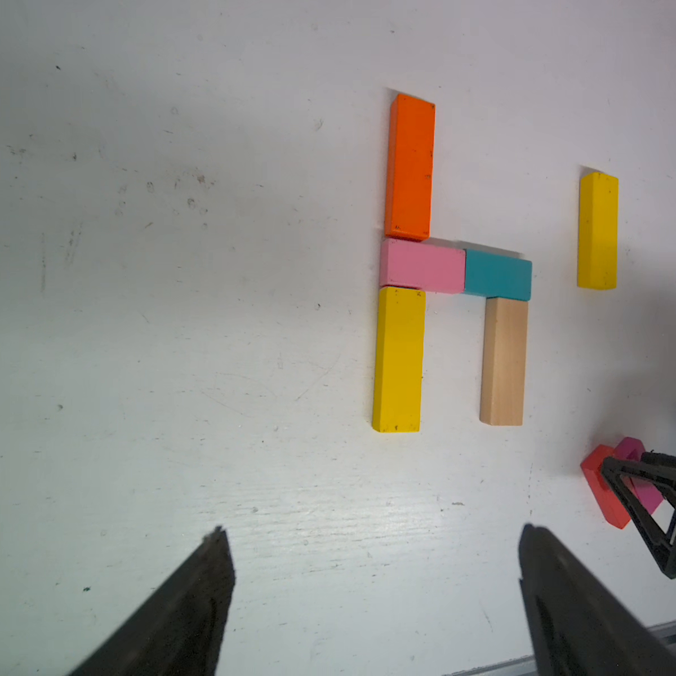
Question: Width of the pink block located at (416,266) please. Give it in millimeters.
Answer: Probably around 29 millimeters.

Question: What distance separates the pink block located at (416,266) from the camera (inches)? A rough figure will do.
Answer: Somewhere near 10 inches.

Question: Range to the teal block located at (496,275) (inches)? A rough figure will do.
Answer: It's 11 inches away.

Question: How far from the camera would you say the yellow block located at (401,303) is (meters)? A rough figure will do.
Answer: 0.25 meters from the camera.

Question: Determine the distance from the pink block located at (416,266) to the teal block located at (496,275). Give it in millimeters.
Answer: roughly 64 millimeters

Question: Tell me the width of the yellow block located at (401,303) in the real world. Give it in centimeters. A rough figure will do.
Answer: 3 centimeters, roughly.

